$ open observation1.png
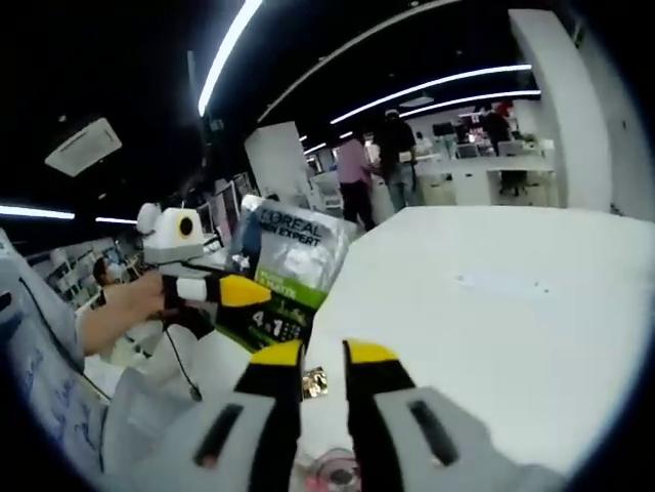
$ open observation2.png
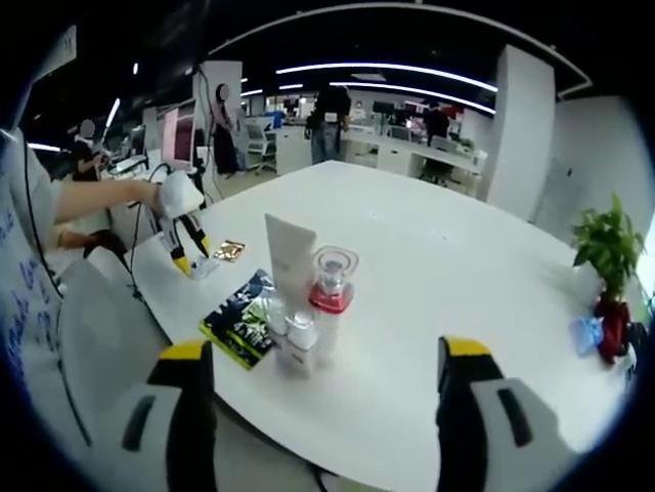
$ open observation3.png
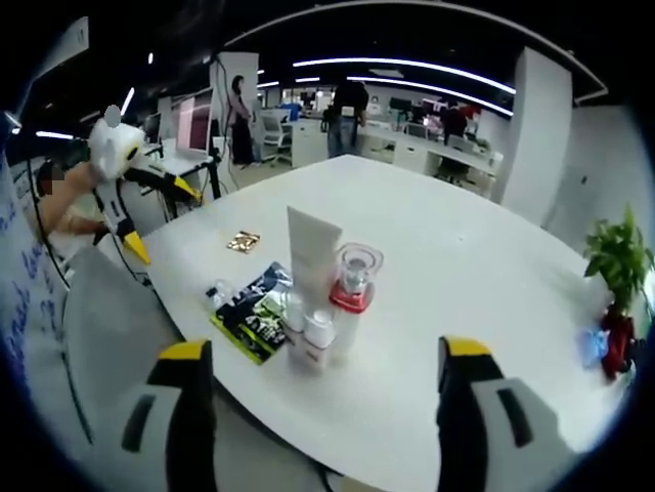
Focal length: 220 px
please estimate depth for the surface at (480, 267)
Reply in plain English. It's about 16.6in away.
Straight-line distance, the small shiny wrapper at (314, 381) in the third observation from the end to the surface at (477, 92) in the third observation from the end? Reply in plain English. The distance is about 229.6in.
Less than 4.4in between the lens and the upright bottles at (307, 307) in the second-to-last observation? no
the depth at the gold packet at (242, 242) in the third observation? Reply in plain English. Roughly 17.9in from the viewpoint.
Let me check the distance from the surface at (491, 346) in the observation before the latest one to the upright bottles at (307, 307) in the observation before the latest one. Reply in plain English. Just about 12.9in.
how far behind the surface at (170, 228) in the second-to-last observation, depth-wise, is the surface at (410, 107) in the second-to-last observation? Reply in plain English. Estimated 135.3in.
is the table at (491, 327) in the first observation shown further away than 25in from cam no
